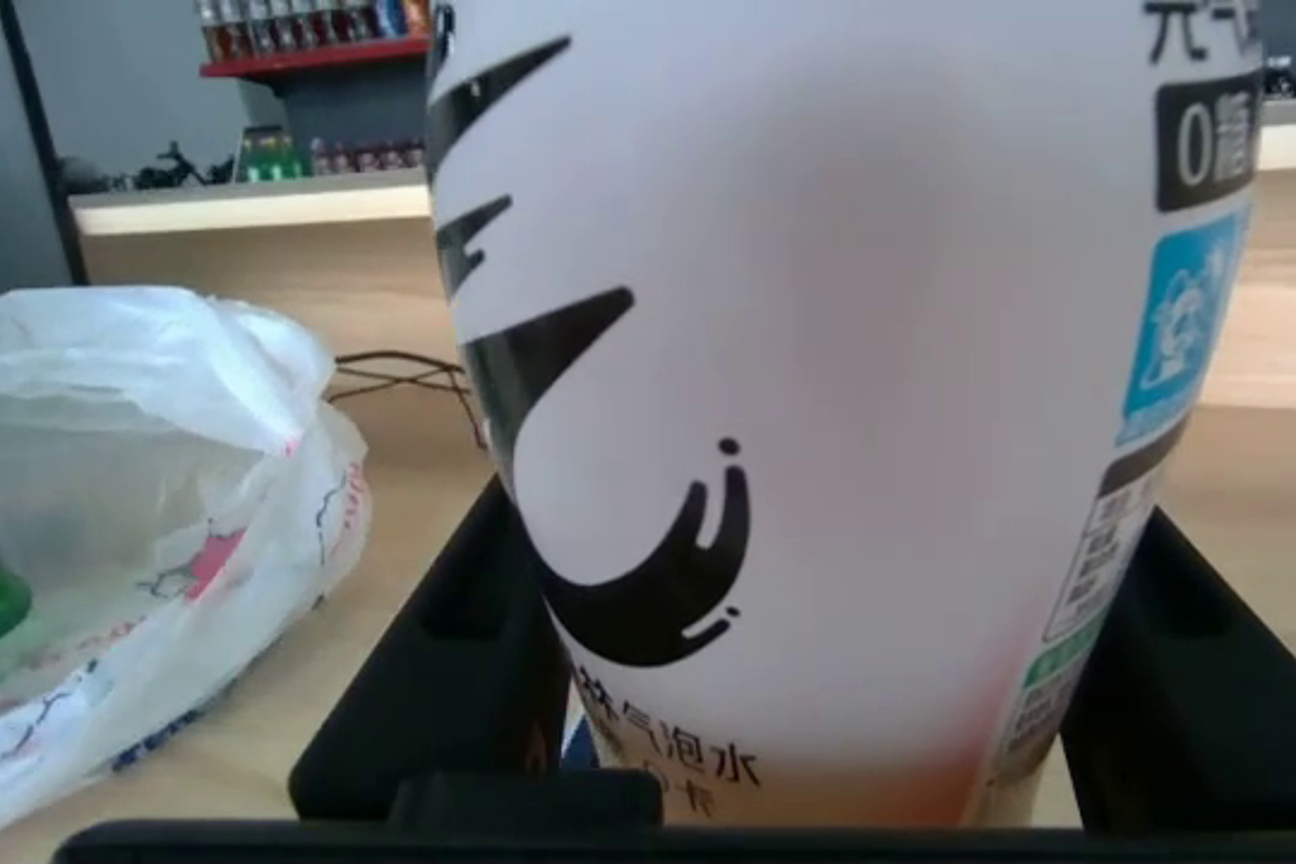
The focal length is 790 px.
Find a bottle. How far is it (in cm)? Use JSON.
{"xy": [814, 411], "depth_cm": 5.6}
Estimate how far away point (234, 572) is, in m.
0.302
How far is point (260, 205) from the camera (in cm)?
48.0
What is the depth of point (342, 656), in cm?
33.1
